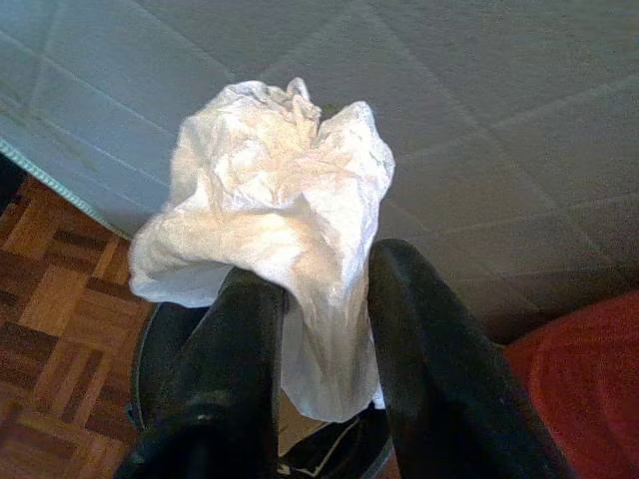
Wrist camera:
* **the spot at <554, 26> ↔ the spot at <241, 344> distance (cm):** 19.3
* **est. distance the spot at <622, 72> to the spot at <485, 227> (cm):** 20.4
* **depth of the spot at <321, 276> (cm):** 8.2
